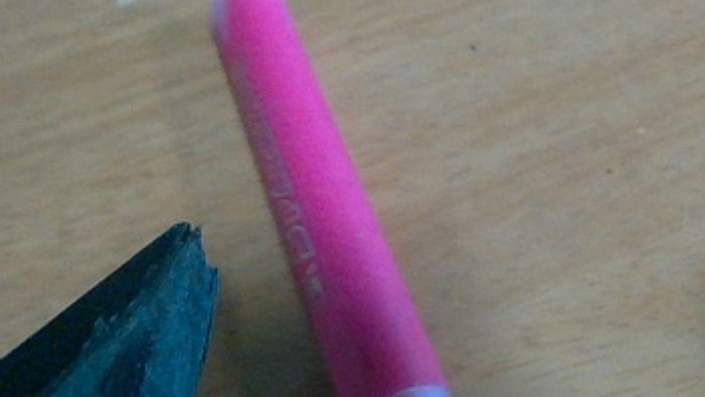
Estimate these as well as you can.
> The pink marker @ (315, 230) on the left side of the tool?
Yes.
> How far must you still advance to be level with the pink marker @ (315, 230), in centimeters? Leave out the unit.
1.8
